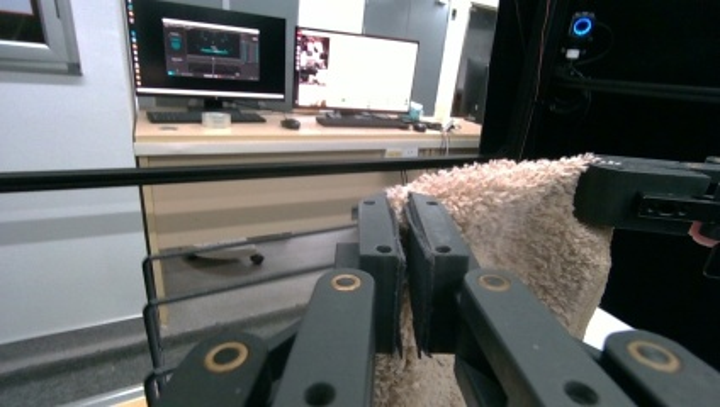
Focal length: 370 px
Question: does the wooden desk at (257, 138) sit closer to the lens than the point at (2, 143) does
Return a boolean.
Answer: False

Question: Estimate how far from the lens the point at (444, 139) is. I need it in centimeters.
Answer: I'd estimate 171.3 centimeters.

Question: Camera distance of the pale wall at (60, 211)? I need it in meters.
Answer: The depth is 1.100 meters.

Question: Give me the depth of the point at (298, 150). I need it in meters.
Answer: Around 1.385 meters.

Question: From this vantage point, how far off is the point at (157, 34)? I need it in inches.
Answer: About 54.7 inches.

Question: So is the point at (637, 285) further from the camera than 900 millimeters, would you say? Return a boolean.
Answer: True

